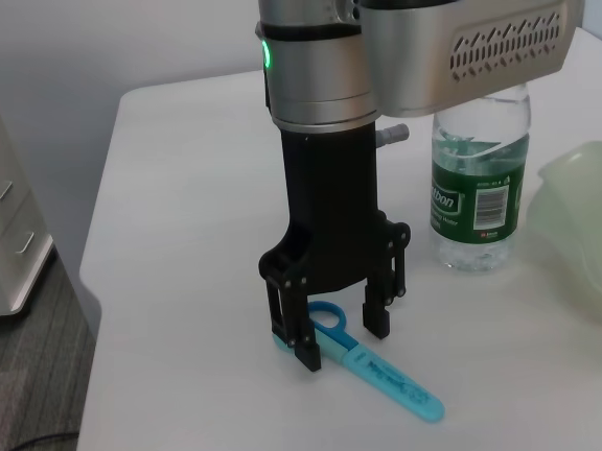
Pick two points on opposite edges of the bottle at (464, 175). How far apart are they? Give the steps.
Physical size ~ 5.7 cm
Edge pixels: (432, 175), (523, 177)
Apparent size = sqrt((523 - 432)**2 + (177 - 175)**2) = 91 px
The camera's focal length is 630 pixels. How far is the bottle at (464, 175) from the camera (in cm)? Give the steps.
Depth = focal length * physical size / apparent size = 630 * 5.7 / 91 = 39.5 cm
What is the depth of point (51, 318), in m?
1.642
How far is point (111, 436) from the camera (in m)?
0.368
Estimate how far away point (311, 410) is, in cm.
36.8
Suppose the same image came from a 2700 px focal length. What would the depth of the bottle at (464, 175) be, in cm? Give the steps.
Depth = focal length * physical size / apparent size = 2700 * 5.7 / 91 = 169.1 cm
